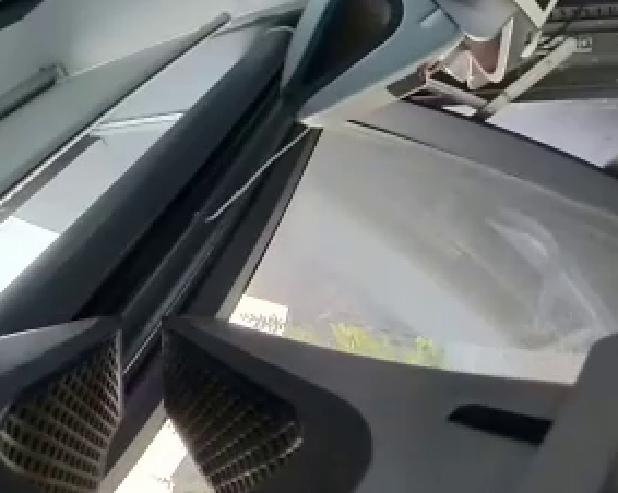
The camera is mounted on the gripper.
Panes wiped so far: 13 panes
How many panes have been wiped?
13 panes
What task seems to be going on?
It isn't clear, but it may be wiping or cleaning the smeared pane.
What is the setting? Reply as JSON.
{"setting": "close to a smeared, glass-like pane with a dark frame"}
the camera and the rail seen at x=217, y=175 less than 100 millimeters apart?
No
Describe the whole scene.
The view is tilted and shows a large greyish pane with pale smears, edged by a dark frame. Long dark and light bars run diagonally on the left, and a pale blue-grey object sits at the top. Two dark, grid-patterned gripper fingers are visible at the lower left, with a patch of yellow-green beyond them.
